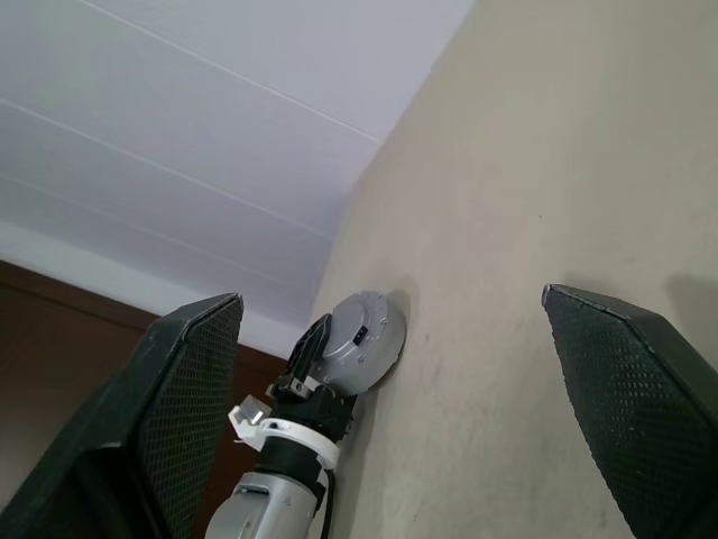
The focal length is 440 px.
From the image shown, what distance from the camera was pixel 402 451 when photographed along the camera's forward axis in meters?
0.265

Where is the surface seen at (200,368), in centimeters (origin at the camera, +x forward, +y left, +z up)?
(7.5, 2.6, -1.7)

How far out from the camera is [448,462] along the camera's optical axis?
0.704 feet

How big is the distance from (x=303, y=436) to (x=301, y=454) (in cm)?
1.1

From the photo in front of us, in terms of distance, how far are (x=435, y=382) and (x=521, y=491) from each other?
10.0 cm

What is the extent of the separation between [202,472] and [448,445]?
0.169 meters

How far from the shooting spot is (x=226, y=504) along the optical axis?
0.279m

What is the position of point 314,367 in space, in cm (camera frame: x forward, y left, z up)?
(32.2, 2.8, -7.2)

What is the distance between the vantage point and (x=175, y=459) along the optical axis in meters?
0.066

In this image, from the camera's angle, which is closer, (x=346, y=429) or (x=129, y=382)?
(x=129, y=382)

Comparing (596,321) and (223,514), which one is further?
(223,514)

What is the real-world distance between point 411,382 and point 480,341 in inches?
3.01

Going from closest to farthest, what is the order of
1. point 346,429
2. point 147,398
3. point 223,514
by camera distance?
1. point 147,398
2. point 223,514
3. point 346,429

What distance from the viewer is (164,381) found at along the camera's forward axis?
6.3 cm

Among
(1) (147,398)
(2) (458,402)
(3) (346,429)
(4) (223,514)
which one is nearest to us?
(1) (147,398)

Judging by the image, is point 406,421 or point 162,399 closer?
point 162,399

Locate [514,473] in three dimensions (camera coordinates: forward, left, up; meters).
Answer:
(0.166, -0.061, -0.077)

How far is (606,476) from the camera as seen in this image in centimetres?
7.7

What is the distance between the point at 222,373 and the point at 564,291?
0.241 feet

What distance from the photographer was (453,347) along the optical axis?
0.828 ft

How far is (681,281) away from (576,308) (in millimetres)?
68

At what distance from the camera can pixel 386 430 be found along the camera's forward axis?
296mm

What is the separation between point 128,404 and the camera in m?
0.059
